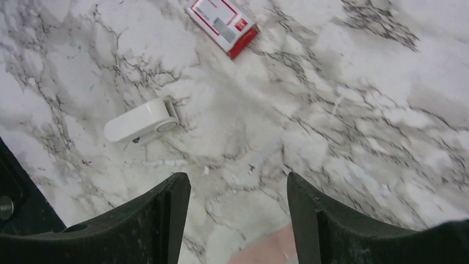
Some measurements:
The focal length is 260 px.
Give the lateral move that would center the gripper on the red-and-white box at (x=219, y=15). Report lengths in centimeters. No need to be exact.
Something like 2 centimeters left.
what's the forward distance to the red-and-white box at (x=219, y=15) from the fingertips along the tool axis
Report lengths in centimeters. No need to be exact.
Roughly 17 centimeters.
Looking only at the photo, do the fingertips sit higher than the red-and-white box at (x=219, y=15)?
No.
